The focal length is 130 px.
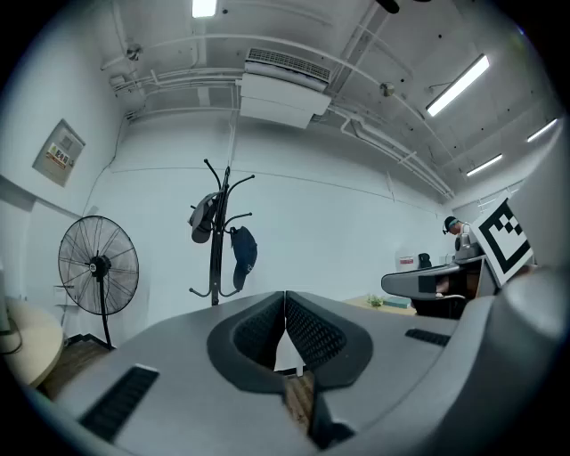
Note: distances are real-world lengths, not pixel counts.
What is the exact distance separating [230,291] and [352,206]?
185.7 centimetres

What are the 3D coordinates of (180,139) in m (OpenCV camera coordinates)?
(-1.426, -1.198, 1.379)

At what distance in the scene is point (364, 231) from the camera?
1751 millimetres

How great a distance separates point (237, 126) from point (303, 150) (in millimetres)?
1062

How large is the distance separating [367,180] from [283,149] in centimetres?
152.8

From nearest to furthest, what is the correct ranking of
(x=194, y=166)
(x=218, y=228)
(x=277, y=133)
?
(x=218, y=228)
(x=194, y=166)
(x=277, y=133)

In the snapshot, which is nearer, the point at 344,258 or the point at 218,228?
the point at 218,228

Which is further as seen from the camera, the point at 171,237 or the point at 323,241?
the point at 323,241

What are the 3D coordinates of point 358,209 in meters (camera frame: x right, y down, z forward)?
(1.092, -0.246, 1.824)

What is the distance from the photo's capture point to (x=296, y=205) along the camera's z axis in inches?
61.41

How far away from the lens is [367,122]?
1619mm

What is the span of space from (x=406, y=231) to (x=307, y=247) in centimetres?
219.4

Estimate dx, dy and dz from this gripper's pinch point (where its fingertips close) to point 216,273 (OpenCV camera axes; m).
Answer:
(-0.358, 0.194, 0.525)

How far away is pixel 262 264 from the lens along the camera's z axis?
1.276m

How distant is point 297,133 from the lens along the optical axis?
1955 millimetres

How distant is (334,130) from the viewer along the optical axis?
218.8 cm

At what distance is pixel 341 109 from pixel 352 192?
1.275 metres

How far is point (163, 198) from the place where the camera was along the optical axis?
3.800ft

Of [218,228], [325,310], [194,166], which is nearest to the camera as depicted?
[325,310]

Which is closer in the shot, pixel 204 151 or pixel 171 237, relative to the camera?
pixel 171 237

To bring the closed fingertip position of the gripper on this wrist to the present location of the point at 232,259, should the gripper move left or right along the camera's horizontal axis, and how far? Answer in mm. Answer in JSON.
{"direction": "left", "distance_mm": 489}

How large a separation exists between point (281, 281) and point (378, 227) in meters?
1.703

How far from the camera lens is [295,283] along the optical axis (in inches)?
51.58

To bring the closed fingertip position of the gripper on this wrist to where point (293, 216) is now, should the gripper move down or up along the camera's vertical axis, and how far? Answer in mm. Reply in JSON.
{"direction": "up", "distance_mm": 161}

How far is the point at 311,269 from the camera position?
1.399 metres

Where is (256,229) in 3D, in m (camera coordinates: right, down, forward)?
(-0.279, 0.030, 1.356)

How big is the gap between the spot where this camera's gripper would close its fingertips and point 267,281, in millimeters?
1241
